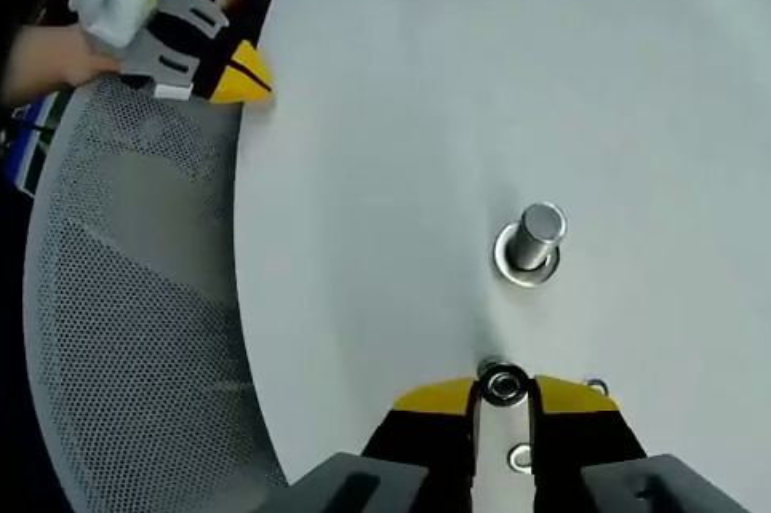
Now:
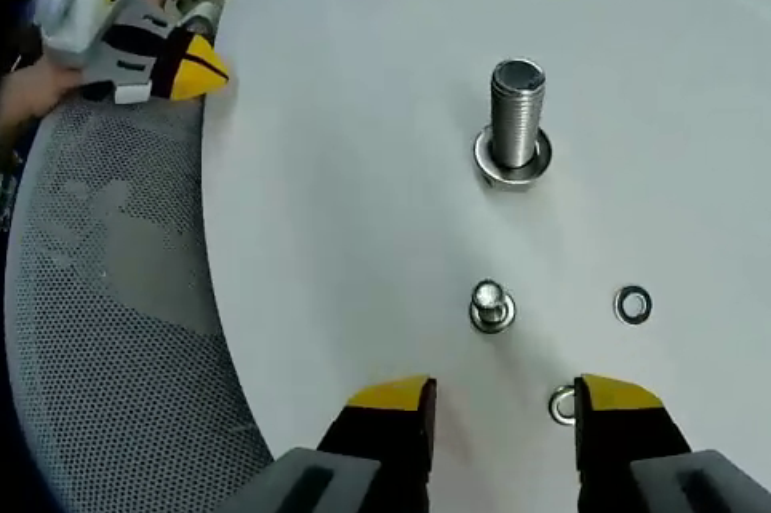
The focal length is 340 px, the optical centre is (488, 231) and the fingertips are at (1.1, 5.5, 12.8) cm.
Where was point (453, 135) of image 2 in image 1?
[478, 216]
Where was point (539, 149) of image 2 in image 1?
[549, 259]
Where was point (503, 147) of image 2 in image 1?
[519, 258]
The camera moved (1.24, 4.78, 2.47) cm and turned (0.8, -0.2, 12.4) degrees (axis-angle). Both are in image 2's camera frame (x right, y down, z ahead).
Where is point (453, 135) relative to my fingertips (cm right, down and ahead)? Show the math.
Match in image 1: (478, 216)
Lens distortion: small
Corrected for the turn = (478, 216) rotated by (-0.8, 0.2, -12.4) degrees = (477, 223)
Parallax in y = 223 - 135 = 88 px
Pixels from centre = 223 - 231 = -8 px
Depth = (focal length * move down - pixels from centre * move ahead) / parallax = (340 * 4.78 - (-8) * 2.47) / 88 = (1625.2 - (-19.76)) / 88 = 1644.96 / 88 = 18.7 cm
Right of the camera ~ -2.0 cm
Down from the camera ~ -5.5 cm
Offset = (right, down, depth) - fingertips = (-2.0, -5.5, 18.7) - (1.1, 5.5, 12.8) = (-3.1, -11.0, 5.9) cm
Between the fingers? no
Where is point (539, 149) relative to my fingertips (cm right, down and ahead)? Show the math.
Match in image 1: (549, 259)
Lens distortion: small
Corrected for the turn = (549, 259) rotated by (-0.8, 0.2, -12.4) degrees = (555, 250)
Parallax in y = 250 - 149 = 101 px
Pixels from centre = 250 - 231 = 19 px
Depth = (focal length * move down - pixels from centre * move ahead) / parallax = (340 * 4.78 - 19 * 2.47) / 101 = (1625.2 - 46.93) / 101 = 1578.27 / 101 = 15.6 cm
Right of the camera ~ 2.4 cm
Down from the camera ~ -3.9 cm
Offset = (right, down, depth) - fingertips = (2.4, -3.9, 15.6) - (1.1, 5.5, 12.8) = (1.3, -9.4, 2.8) cm
Between the fingers? no
